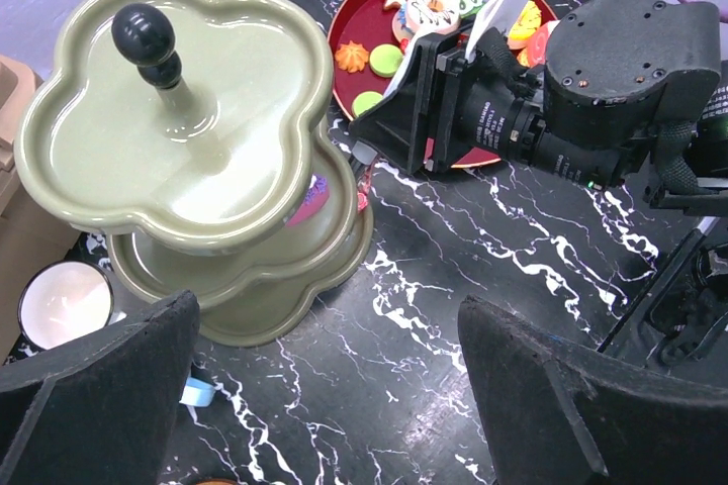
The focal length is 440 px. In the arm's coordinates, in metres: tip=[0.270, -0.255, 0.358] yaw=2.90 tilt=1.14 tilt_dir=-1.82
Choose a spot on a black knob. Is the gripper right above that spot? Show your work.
Black knob: pixel (144, 34)
Going straight down, the gripper lands at: (328, 343)
Offset right in the picture ≈ -0.089 m
Offset up in the picture ≈ 0.132 m
Picture right, in the arm's axes = (cos(yaw), sin(yaw)) = (cos(2.90), sin(2.90)) = (-0.971, 0.239)
Picture up, in the arm's axes = (-sin(yaw), cos(yaw)) = (-0.239, -0.971)
Move = offset right · picture right + offset up · picture up = -0.089 · (-0.971, 0.239) + 0.132 · (-0.239, -0.971) = (0.055, -0.149) m
New position = tip + move = (0.270, -0.255) + (0.055, -0.149) = (0.325, -0.404) m
Length of the move = √(0.055² + (-0.149)²) = 0.159 m
Lined up (within 0.02 m)? 0.159 ≥ 0.02, so no
